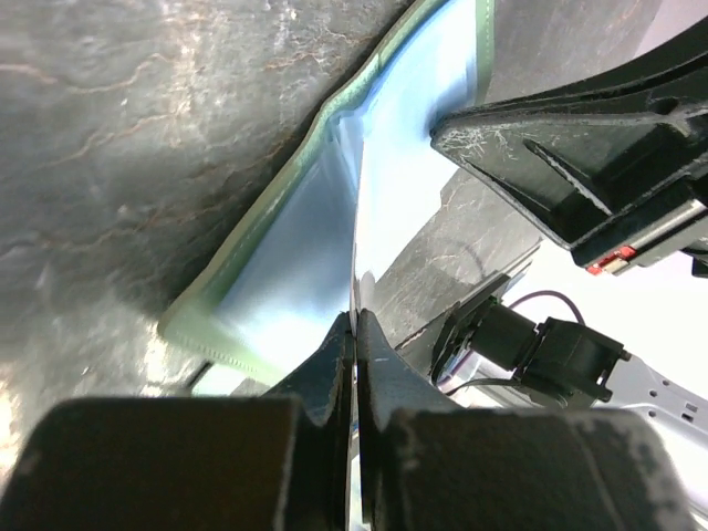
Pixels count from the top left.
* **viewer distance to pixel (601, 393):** 15.5 inches
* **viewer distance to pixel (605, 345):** 16.5 inches
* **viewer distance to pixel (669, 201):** 6.4 inches
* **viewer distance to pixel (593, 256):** 7.3 inches
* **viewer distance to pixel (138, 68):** 3.2 inches
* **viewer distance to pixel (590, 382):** 15.9 inches
